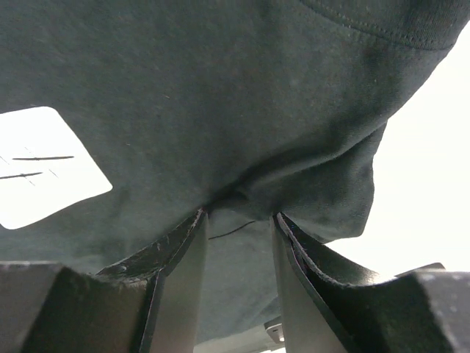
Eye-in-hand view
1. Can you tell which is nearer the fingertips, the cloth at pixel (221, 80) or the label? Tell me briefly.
The cloth sits closer.
